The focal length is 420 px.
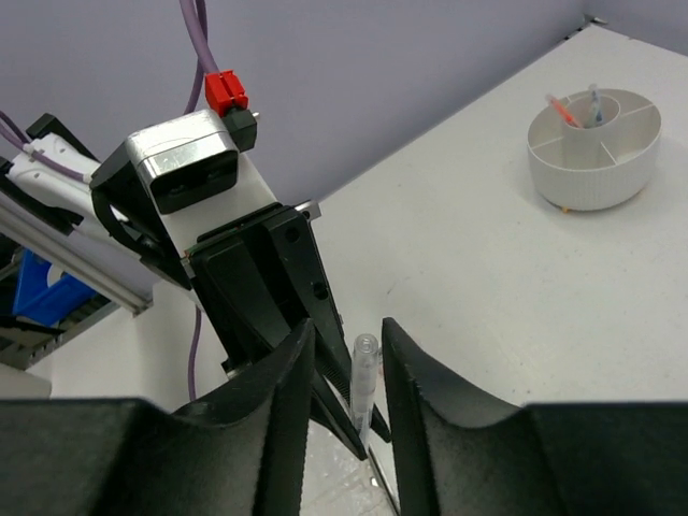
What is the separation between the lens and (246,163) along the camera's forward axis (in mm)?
218

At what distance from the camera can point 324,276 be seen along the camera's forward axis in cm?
22.1

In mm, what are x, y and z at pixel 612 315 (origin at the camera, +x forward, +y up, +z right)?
(478, -58, 296)

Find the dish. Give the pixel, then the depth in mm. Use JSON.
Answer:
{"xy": [593, 145], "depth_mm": 498}

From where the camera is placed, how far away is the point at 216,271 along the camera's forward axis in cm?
19.8

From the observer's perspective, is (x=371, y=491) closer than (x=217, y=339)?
Yes

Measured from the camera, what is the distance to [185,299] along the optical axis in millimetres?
781

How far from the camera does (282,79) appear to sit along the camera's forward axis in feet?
2.217

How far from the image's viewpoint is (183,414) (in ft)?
0.219

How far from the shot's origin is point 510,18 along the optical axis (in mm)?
762

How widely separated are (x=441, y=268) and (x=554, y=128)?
23.5 centimetres

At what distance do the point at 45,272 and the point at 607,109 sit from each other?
46.86 inches

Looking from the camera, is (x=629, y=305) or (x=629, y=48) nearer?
(x=629, y=305)

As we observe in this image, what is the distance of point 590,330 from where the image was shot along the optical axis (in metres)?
0.478

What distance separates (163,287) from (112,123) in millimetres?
328

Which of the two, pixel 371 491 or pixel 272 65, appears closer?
pixel 371 491

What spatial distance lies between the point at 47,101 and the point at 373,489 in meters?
0.657

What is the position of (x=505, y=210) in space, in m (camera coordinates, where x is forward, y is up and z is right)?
(0.617, 0.080, 0.224)
